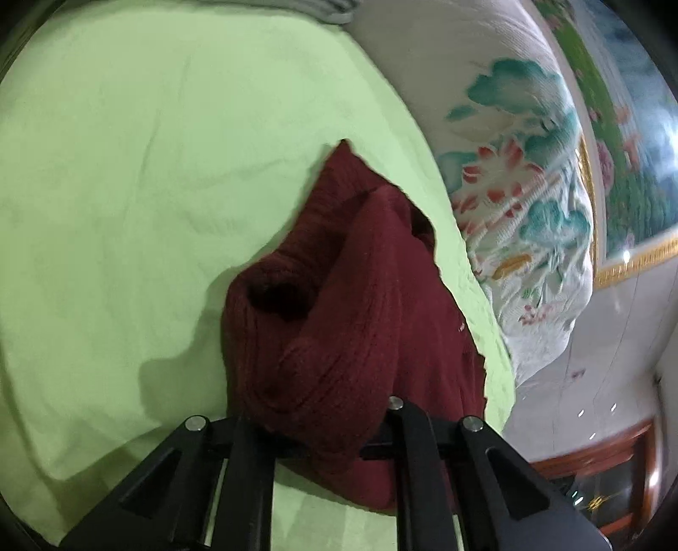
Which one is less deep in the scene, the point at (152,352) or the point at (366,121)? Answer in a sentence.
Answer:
Comparing the point at (152,352) with the point at (366,121), the nearer to the camera is the point at (152,352).
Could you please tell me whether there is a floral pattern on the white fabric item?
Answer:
Yes, it has a floral pattern.
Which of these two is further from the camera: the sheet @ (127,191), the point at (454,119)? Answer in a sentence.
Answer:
Between the sheet @ (127,191) and the point at (454,119), the more distant from the lens is the point at (454,119).
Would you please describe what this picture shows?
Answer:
A black gripper is holding a bunched-up dark red cloth over a light green sheet, with a floral-patterned white fabric item, a gold-framed picture and a pale wall beyond.
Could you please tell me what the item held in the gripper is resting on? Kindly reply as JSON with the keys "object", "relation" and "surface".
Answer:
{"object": "dark red cloth", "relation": "on", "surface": "light green sheet"}
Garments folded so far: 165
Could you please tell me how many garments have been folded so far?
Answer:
165 garments
